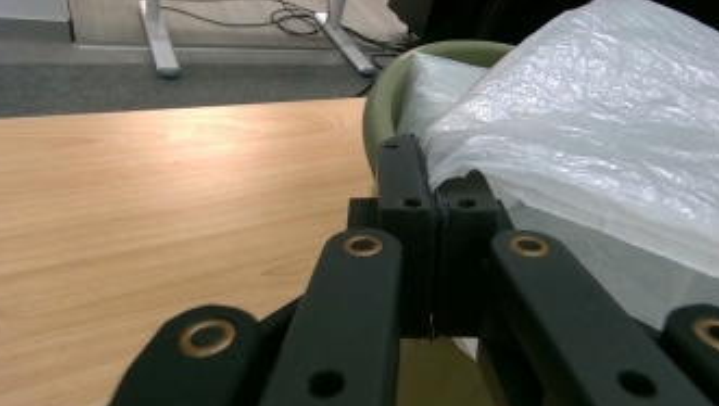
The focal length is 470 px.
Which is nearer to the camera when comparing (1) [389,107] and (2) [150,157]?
(1) [389,107]

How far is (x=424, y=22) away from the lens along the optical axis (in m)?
1.842

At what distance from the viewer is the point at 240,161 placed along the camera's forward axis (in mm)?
433

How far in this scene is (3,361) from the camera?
0.271m

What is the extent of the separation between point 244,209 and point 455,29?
5.298ft

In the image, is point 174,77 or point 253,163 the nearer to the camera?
point 253,163

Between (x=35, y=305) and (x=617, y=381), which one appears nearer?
(x=617, y=381)

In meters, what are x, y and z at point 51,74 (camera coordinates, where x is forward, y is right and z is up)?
(1.432, -0.906, 0.379)

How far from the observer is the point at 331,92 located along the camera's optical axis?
1766 millimetres

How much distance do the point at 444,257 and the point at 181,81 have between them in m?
1.653

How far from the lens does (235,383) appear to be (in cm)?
5.6

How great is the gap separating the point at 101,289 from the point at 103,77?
1401mm

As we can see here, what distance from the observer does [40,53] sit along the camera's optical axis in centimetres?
148.6

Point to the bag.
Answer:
(648,133)

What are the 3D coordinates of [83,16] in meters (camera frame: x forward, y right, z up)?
(1.679, -0.958, 0.653)

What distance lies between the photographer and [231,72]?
1.686 metres

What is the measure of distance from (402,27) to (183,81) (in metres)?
1.246

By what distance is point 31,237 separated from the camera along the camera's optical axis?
32.9 cm
